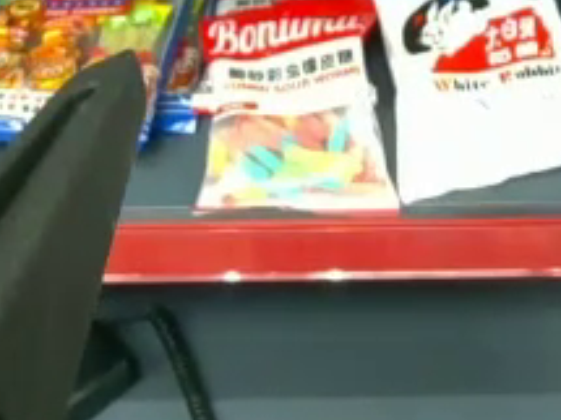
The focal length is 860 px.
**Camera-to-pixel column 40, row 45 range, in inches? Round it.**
25 inches

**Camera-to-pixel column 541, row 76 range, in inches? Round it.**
22 inches

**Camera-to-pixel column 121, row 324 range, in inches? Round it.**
38 inches

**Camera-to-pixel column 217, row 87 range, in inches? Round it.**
23 inches

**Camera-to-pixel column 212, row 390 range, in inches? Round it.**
36 inches

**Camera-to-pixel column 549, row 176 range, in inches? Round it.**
21 inches

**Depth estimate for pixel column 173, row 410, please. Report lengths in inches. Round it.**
35 inches

